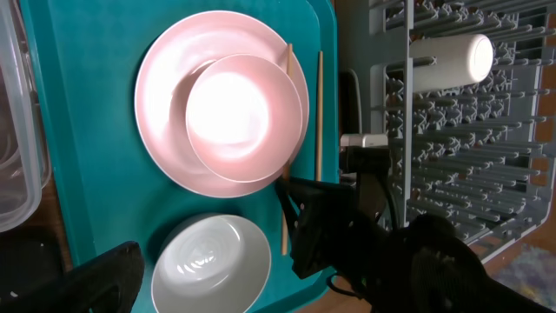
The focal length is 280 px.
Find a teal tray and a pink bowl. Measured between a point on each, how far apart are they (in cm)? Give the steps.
Teal tray: at (91, 36), depth ≈ 23.7 cm
Pink bowl: at (244, 116), depth ≈ 31.1 cm
Gap in the image plane ≈ 13.4 cm
Depth gap = 31.1 - 23.7 = 7.4 cm
Straight-line distance = √(gap in the image plane² + depth gap²) = √(13.4² + 7.4²) = 15.3 cm
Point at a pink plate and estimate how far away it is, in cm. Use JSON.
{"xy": [213, 35], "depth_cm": 28.0}
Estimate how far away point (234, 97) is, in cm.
30.1
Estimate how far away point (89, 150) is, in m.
0.247
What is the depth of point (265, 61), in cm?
26.7
